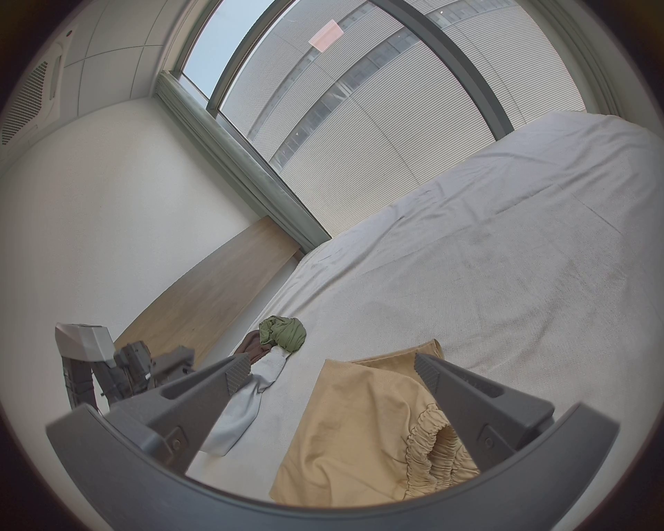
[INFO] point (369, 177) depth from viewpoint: 1095 millimeters
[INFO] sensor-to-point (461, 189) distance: 494 millimeters
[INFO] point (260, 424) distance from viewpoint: 300 millimeters
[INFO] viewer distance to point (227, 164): 1184 millimeters
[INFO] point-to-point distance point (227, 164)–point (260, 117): 459 millimeters
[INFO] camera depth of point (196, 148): 1186 millimeters
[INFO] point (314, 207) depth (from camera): 1376 millimeters
